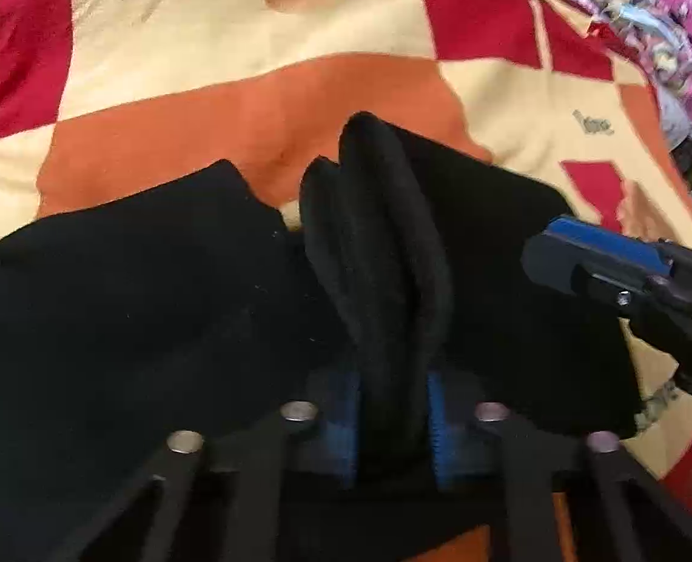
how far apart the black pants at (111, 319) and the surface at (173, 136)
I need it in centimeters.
Approximately 11 centimetres
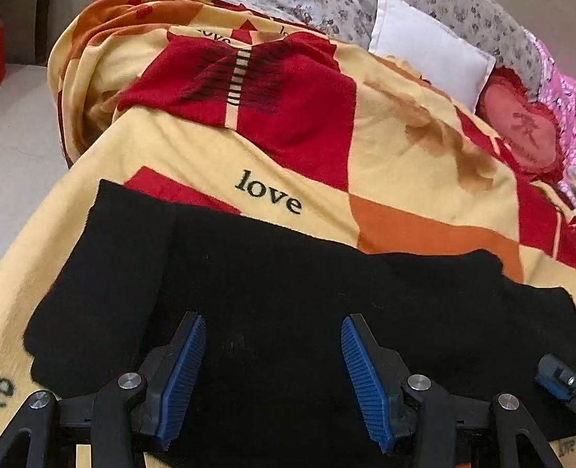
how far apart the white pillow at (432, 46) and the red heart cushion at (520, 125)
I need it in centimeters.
Approximately 39 centimetres
